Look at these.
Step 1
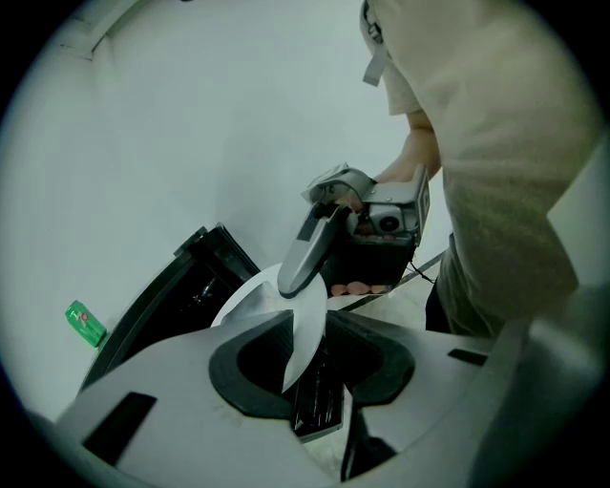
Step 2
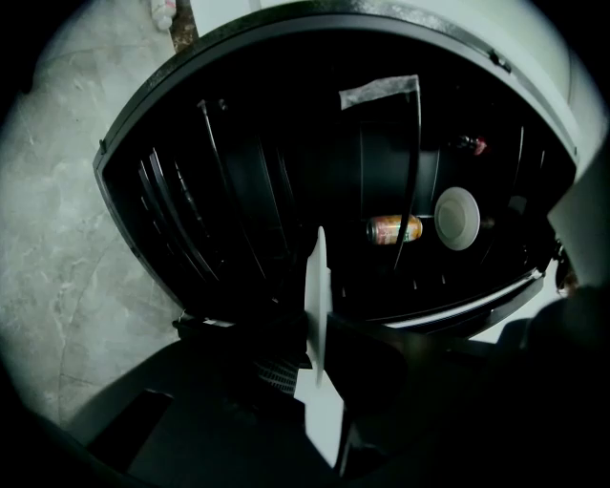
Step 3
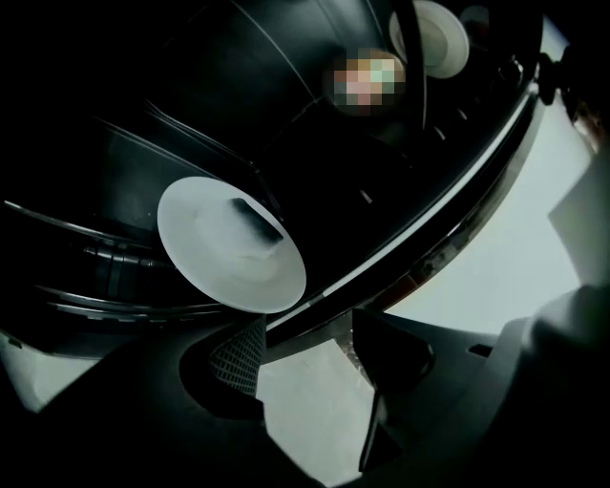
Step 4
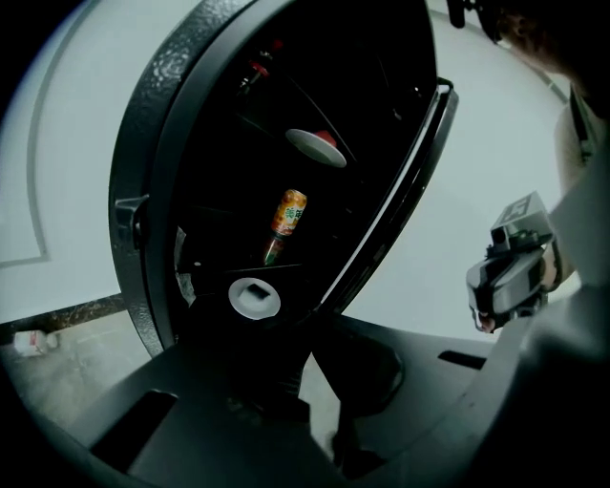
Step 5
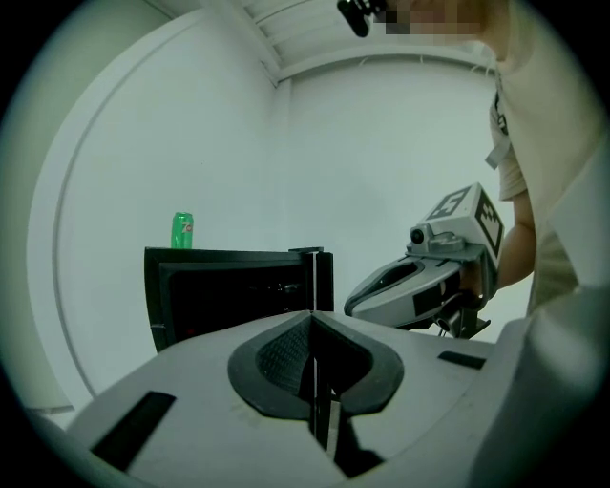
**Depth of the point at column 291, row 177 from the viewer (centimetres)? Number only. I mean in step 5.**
86.5

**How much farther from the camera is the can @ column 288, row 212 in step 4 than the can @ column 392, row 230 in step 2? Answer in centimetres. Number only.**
6.0

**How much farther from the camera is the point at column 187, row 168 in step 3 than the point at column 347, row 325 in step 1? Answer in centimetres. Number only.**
5.6

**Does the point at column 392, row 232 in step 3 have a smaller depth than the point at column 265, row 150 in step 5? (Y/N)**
Y.

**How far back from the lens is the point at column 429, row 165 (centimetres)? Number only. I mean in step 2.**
26.7

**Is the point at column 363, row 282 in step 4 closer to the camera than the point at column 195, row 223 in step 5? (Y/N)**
Y.

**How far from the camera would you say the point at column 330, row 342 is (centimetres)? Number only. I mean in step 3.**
52.4

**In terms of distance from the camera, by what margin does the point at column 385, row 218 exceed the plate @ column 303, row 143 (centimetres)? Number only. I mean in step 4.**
4.0

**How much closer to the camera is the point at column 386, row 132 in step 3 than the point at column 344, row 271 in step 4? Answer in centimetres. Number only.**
19.4

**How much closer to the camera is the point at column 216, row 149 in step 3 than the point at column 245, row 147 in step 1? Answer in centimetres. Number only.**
25.7

